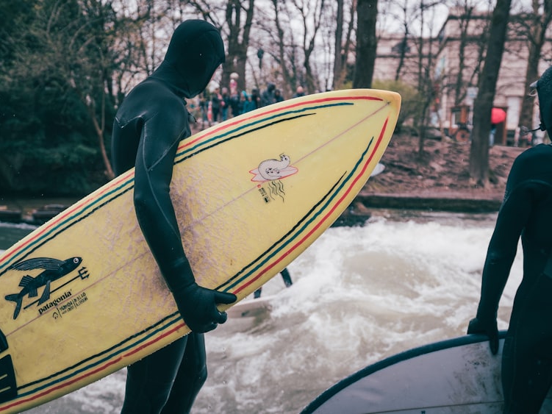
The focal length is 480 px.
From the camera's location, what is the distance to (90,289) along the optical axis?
2028mm

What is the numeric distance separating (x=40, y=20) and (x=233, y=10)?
9211mm

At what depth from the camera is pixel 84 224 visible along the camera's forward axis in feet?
6.90

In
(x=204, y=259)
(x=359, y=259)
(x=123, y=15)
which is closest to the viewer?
(x=204, y=259)

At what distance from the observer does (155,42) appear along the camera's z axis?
51.1 feet

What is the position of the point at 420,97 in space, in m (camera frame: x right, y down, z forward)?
(6.37, -4.82, 20.74)

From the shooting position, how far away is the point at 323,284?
6.58 meters

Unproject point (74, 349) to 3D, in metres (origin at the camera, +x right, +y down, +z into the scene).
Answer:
(-0.81, 0.58, 2.00)

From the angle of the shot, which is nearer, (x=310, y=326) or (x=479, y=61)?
(x=310, y=326)

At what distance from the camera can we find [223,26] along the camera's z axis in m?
21.0

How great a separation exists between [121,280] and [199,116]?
20540mm

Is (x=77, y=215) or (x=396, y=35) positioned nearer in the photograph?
(x=77, y=215)

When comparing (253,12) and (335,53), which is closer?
(335,53)

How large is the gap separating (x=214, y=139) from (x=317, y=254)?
250 inches

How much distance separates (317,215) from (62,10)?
50.3 ft

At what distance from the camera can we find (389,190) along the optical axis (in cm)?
1516

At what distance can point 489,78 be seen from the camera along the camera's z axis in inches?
562

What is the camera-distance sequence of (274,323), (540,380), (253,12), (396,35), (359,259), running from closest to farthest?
(540,380), (274,323), (359,259), (253,12), (396,35)

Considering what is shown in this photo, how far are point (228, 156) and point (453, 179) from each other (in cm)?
1546

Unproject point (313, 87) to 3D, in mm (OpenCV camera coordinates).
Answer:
(1488, -4721, 18865)

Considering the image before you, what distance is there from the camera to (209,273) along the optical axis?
6.38 ft

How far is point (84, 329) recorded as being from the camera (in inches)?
79.1

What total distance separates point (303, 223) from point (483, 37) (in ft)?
79.2
